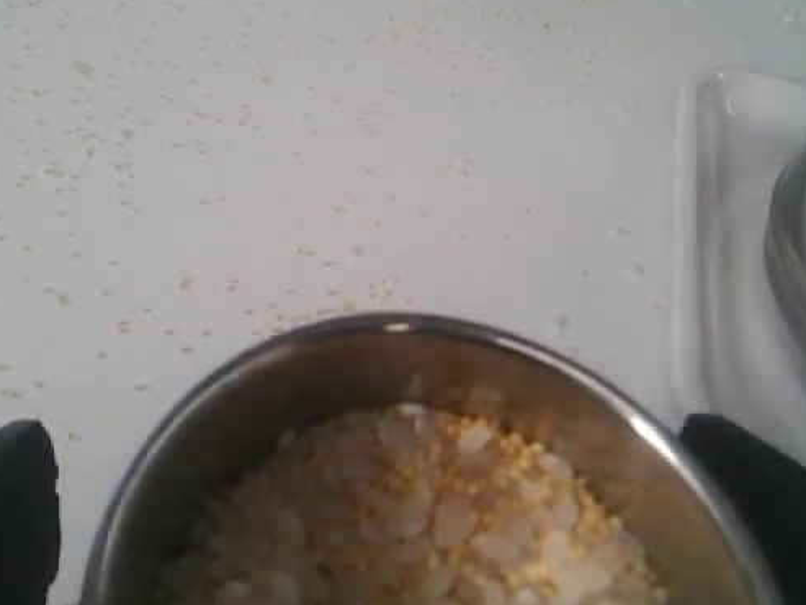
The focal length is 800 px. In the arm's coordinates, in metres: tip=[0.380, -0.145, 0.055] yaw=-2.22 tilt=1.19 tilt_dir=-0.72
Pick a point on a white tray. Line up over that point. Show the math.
White tray: pixel (743, 123)
Going straight down, the gripper lands at: (365, 474)
Error right in the image: about 0.145 m
Error up in the image: about 0.180 m
Image right, in the arm's axes = (cos(yaw), sin(yaw)) = (cos(-2.22), sin(-2.22)) = (-0.605, -0.797)
Image up, in the arm's axes = (-sin(yaw), cos(yaw)) = (0.797, -0.605)
Move = error right * image right + error up * image up = 0.145 * (-0.605, -0.797) + 0.180 * (0.797, -0.605) = (0.056, -0.224) m
Goal = tip + move = (0.380, -0.145) + (0.056, -0.224) = (0.436, -0.369) m
Distance to move = sqrt(0.056^2 + (-0.224)^2) = 0.231 m
Already lined up (within 0.02 m)? 0.231 >= 0.02, so no
